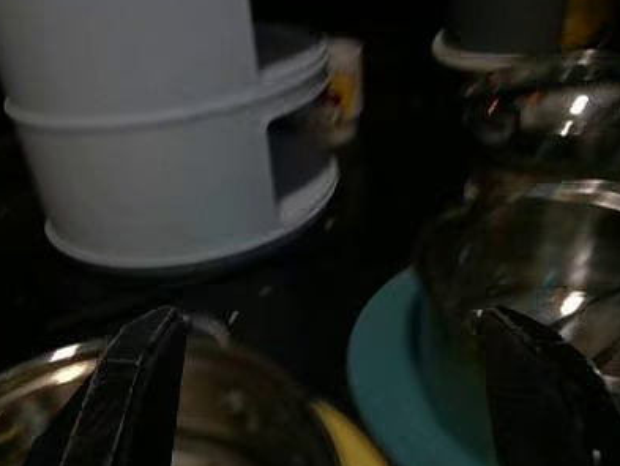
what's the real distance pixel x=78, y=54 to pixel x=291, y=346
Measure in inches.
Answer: 8.2
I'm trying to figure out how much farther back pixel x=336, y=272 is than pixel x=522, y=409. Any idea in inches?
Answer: 13.1
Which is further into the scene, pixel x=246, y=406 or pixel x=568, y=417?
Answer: pixel x=246, y=406
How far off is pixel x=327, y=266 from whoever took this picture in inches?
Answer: 17.0
